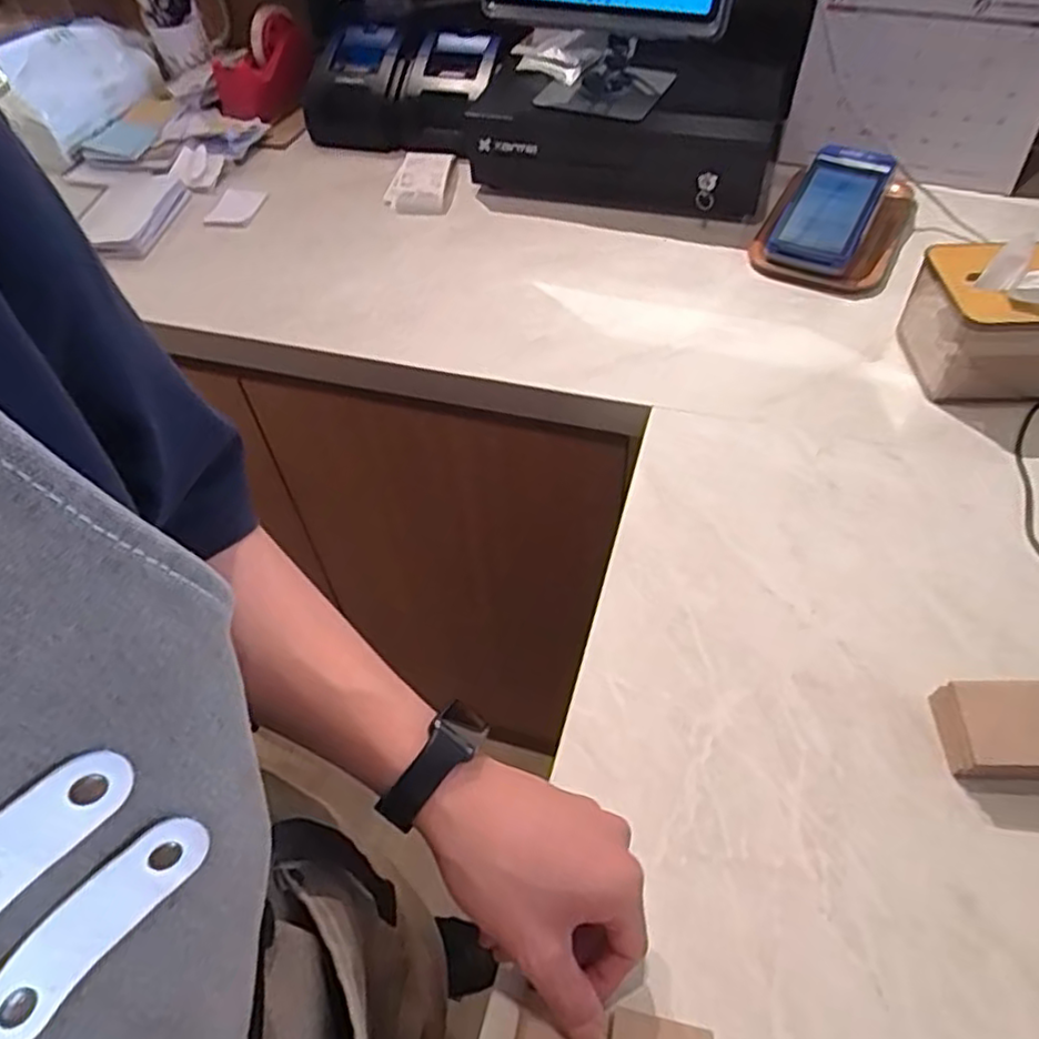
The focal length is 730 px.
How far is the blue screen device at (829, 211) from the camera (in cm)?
75.9
